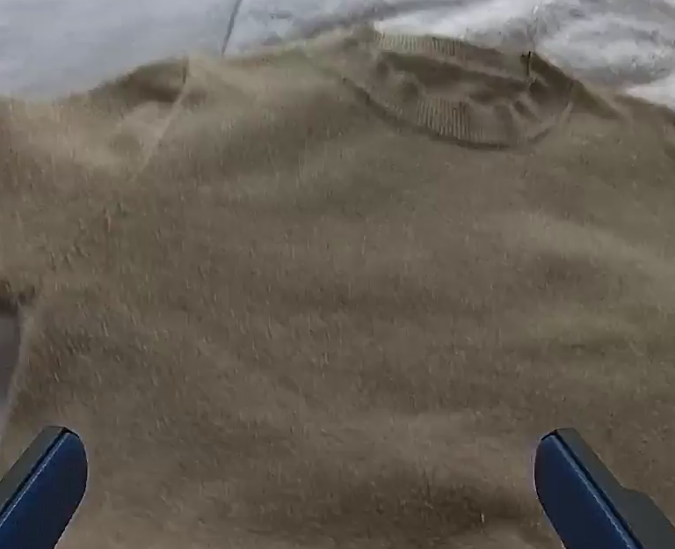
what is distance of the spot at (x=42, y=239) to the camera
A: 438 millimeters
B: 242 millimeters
B
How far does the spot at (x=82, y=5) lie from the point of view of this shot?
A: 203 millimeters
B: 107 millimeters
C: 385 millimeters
C
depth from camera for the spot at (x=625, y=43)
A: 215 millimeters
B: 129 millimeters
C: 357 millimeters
C
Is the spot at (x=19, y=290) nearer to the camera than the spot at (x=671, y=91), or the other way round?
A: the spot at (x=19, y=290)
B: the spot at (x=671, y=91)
A
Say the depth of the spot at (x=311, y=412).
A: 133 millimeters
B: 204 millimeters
B
